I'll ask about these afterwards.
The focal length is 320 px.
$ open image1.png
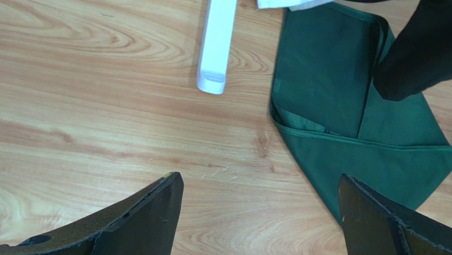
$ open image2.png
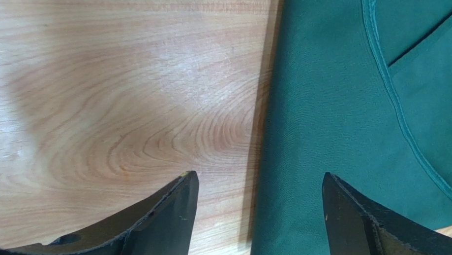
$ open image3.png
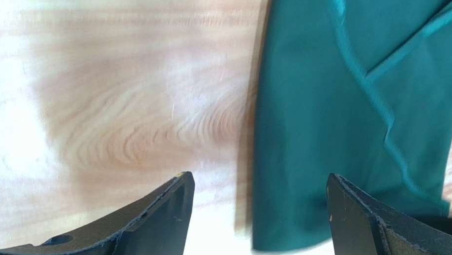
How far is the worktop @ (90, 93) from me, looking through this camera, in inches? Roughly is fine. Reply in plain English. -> The range from the camera to the worktop @ (90, 93) is 7 inches.
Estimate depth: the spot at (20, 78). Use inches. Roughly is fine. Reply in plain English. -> The spot at (20, 78) appears at a camera distance of 6 inches.
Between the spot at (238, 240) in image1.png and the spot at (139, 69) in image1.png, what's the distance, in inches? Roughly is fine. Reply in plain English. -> The distance from the spot at (238, 240) in image1.png to the spot at (139, 69) in image1.png is 9 inches.
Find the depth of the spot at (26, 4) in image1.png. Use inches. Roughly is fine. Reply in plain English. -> In camera coordinates, the spot at (26, 4) in image1.png has a depth of 14 inches.
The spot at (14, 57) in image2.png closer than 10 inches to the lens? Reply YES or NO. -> YES
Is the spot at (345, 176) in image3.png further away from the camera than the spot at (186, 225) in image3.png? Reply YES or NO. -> YES
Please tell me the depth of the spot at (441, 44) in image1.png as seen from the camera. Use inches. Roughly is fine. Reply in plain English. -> In camera coordinates, the spot at (441, 44) in image1.png has a depth of 11 inches.
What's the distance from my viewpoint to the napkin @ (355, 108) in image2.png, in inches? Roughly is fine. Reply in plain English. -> The range from the camera to the napkin @ (355, 108) in image2.png is 8 inches.
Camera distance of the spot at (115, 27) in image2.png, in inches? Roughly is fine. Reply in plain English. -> Looking through the camera, the spot at (115, 27) in image2.png is about 5 inches away.
